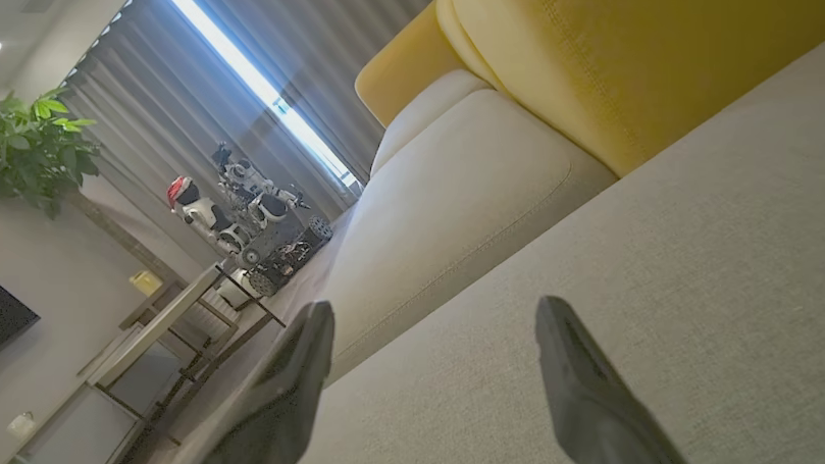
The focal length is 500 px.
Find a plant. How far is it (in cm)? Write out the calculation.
Position in the image: (31, 146)
Edge pixels: (27, 104), (34, 206)
Apparent size = sqrt((34 - 27)**2 + (206 - 104)**2) = 102 px
Real size ~ 62.8 cm
Distance from the camera = focal length * real size / apparent size = 500 * 62.8 / 102 = 307.8 cm
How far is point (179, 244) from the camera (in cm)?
409.0
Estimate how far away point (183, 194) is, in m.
3.718
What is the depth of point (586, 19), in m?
0.513
